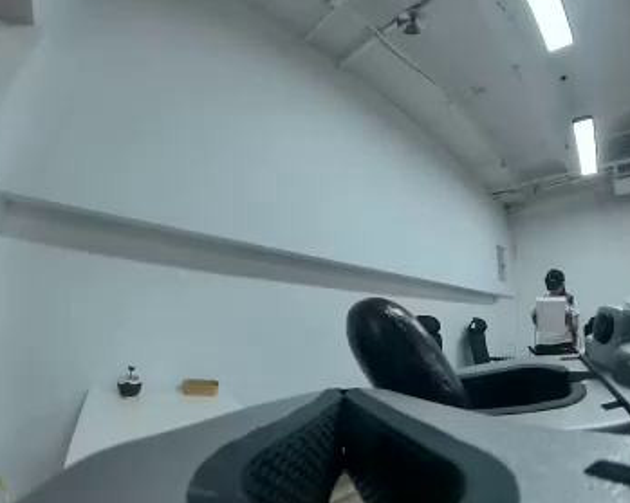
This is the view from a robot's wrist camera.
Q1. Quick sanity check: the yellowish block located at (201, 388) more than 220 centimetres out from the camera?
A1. No

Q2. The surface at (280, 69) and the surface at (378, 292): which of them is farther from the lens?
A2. The surface at (378, 292)

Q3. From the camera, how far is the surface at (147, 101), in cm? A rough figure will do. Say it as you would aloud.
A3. One hundred sixteen centimetres

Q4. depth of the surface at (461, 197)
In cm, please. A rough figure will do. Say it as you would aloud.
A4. Three hundred eight centimetres

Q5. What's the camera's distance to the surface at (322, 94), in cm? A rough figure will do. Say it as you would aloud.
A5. One hundred eighty-nine centimetres

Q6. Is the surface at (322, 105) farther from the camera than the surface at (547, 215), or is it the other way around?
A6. The surface at (547, 215)

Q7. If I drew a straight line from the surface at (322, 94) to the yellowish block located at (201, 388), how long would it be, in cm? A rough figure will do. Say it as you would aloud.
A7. Two hundred five centimetres

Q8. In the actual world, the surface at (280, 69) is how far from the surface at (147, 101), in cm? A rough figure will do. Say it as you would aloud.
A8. Ninety-five centimetres

